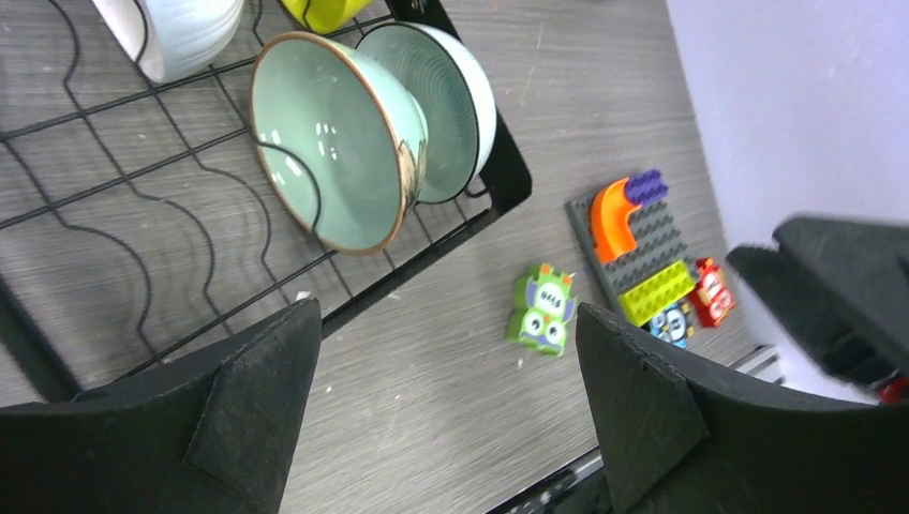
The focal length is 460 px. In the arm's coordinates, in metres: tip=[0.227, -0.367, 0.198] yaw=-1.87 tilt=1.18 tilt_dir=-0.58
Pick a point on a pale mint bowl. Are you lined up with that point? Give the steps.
Pale mint bowl: at (336, 111)
Going straight down, the gripper lands at: (297, 339)
Offset right in the picture ≈ -0.005 m (measured parallel to the ground, though from here the point appears right of the landing spot)
Offset up in the picture ≈ 0.126 m
Picture right, in the arm's axes = (cos(yaw), sin(yaw)) = (cos(-1.87), sin(-1.87)) = (-0.295, -0.956)
Picture up, in the arm's axes = (-sin(yaw), cos(yaw)) = (0.956, -0.295)
Move = offset right * picture right + offset up * picture up = -0.005 * (-0.295, -0.956) + 0.126 * (0.956, -0.295) = (0.122, -0.032) m
Goal = tip + move = (0.227, -0.367) + (0.122, -0.032) = (0.349, -0.399) m
Length of the move = sqrt(0.122^2 + (-0.032)^2) = 0.126 m
Lined up (within 0.02 m)? 0.126 >= 0.02, so no
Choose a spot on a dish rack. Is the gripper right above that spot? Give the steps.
Dish rack: at (159, 252)
Going straight down, the gripper lands at: (297, 339)
Offset right in the picture ≈ -0.082 m
Offset up in the picture ≈ 0.047 m
Picture right, in the arm's axes = (cos(yaw), sin(yaw)) = (cos(-1.87), sin(-1.87)) = (-0.295, -0.956)
Picture up, in the arm's axes = (-sin(yaw), cos(yaw)) = (0.956, -0.295)
Move = offset right * picture right + offset up * picture up = -0.082 * (-0.295, -0.956) + 0.047 * (0.956, -0.295) = (0.069, 0.065) m
Goal = tip + move = (0.227, -0.367) + (0.069, 0.065) = (0.296, -0.302) m
Length of the move = sqrt(0.069^2 + 0.065^2) = 0.095 m
Lined up (within 0.02 m)? 0.095 >= 0.02, so no
